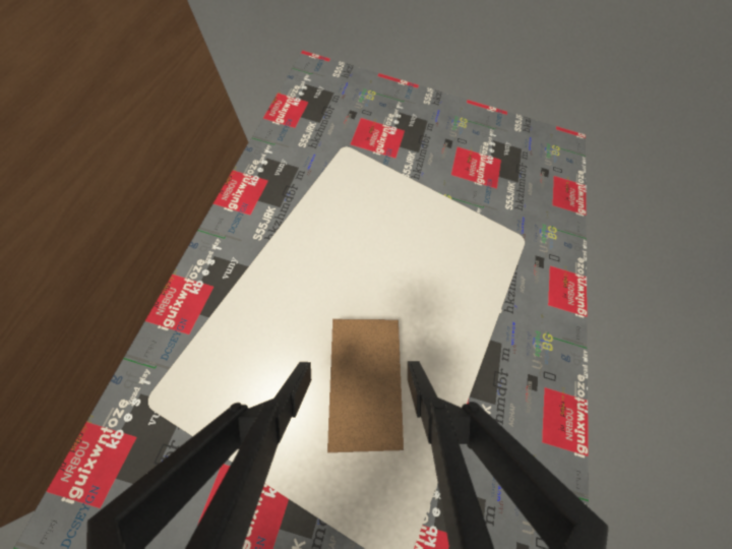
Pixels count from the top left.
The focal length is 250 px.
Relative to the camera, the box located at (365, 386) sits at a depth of 274 millimeters.
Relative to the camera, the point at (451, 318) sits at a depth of 351 millimeters.
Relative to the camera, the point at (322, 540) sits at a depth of 265 millimeters.
